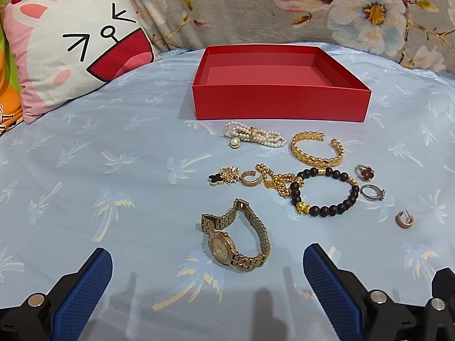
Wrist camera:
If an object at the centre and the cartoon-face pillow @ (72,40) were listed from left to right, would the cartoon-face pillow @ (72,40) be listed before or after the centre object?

before

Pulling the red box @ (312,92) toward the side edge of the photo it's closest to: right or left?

right

